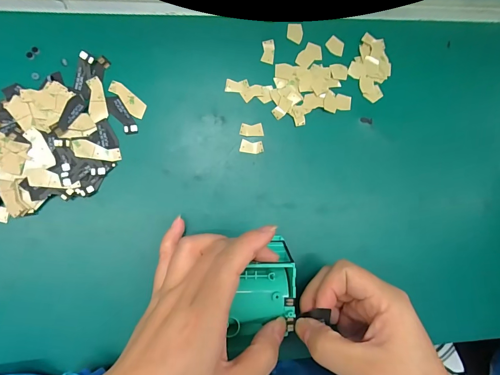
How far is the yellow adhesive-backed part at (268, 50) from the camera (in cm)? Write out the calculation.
Edges: (269, 39), (266, 63)
Physical span ≈ 2.2 cm
Span in the image = √((269 - 266)² + (63 - 39)²) = 24 px
Focal length ≈ 320 px
Depth = focal length · physical span / span in the image = 320 · 2.2 / 24 = 29.3 cm
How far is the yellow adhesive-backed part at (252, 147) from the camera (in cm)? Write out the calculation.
Edges: (240, 145), (263, 148)
Physical span ≈ 2.1 cm
Span in the image = √((263 - 240)² + (148 - 145)²) = 23 px
Depth = focal length · physical span / span in the image = 320 · 2.1 / 23 = 29.2 cm
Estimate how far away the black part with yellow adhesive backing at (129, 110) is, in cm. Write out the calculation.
Edges: (112, 81), (136, 133)
Physical span ≈ 4.8 cm
Span in the image = √((136 - 112)² + (133 - 81)²) = 57 px
Depth = focal length · physical span / span in the image = 320 · 4.8 / 57 = 26.9 cm
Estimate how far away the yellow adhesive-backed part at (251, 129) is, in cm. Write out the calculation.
Edges: (239, 131), (263, 130)
Physical span ≈ 2.1 cm
Span in the image = √((263 - 239)² + (131 - 130)²) = 24 px
Depth = focal length · physical span / span in the image = 320 · 2.1 / 24 = 28.0 cm
